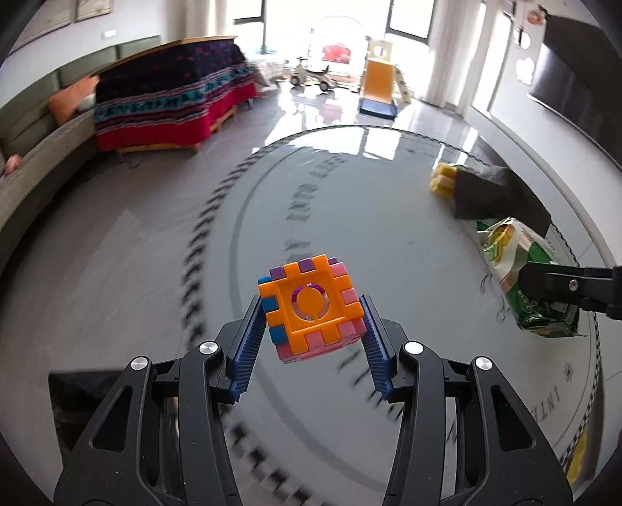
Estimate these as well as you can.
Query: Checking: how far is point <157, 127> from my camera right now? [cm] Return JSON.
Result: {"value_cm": 98.3}
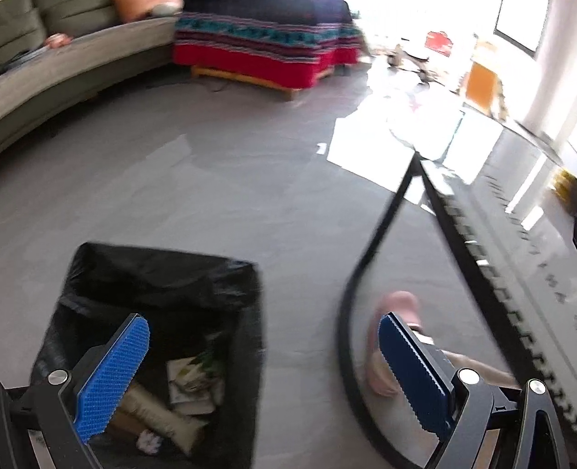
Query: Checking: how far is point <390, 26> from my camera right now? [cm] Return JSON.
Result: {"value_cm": 264.6}
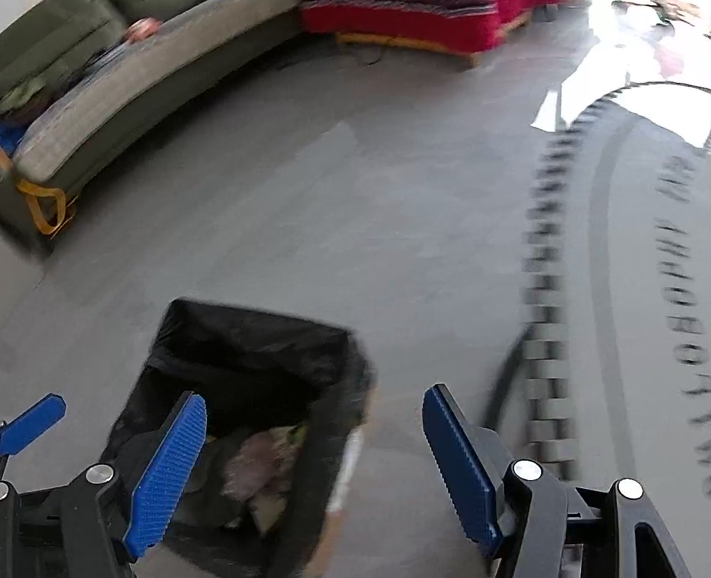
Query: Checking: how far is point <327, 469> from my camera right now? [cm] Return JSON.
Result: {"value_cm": 40.0}
